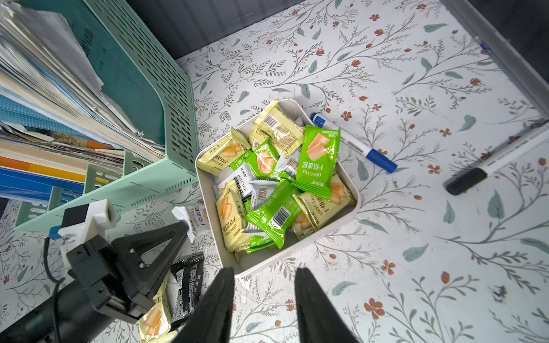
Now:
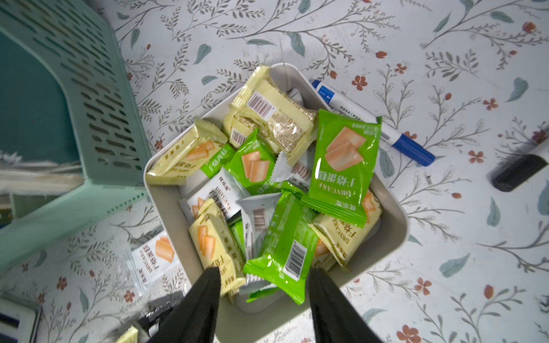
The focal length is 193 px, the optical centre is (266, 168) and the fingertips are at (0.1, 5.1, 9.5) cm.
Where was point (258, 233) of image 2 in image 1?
[260, 201]
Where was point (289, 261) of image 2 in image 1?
[276, 215]
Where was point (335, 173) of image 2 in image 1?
[312, 162]
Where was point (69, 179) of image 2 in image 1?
[158, 153]
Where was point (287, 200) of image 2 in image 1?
[282, 183]
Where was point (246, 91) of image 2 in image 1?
[264, 114]
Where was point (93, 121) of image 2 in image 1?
[173, 128]
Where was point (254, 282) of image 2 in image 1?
[252, 230]
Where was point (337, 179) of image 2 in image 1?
[313, 166]
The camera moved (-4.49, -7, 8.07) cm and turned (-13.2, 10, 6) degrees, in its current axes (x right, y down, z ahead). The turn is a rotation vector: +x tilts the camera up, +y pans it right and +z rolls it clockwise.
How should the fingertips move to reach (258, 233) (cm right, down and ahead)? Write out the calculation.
Same point in image 1: (260, 201)
Lens distortion: small
Without the rotation = (260, 201) rotated by (13.2, -10, -6) degrees = (227, 159)
Disparity in y = 159 − 233 = -74 px
Pixels from centre = 159 − 168 = -9 px
Depth = (focal length × move down − pixels from centre × move ahead) / disparity = (193 × (-7) − (-9) × 8.07) / (-74) = (-1351 − (-72.63)) / (-74) = -1278.37 / (-74) = 17.3 cm
Right of the camera ≈ -0.7 cm
Down from the camera ≈ 5.5 cm
Offset = (right, down, depth) − fingertips = (-0.7, 5.5, 17.3) − (0.1, 5.1, 9.5) = (-0.8, 0.4, 7.8) cm
Is that point where the fingertips would close? no
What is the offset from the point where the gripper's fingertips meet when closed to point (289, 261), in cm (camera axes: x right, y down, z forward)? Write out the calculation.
Same point in image 1: (276, 215)
Lens distortion: small
Without the rotation = (276, 215) rotated by (13.2, -10, -6) degrees = (245, 170)
Disparity in y = 170 − 261 = -91 px
Pixels from centre = 170 − 168 = 2 px
Depth = (focal length × move down − pixels from centre × move ahead) / disparity = (193 × (-7) − 2 × 8.07) / (-91) = (-1351 − 16.14) / (-91) = -1367.14 / (-91) = 15.0 cm
Right of the camera ≈ 1.8 cm
Down from the camera ≈ 6.8 cm
Offset = (right, down, depth) − fingertips = (1.8, 6.8, 15.0) − (0.1, 5.1, 9.5) = (1.7, 1.7, 5.5) cm
Is that point where the fingertips would close? no
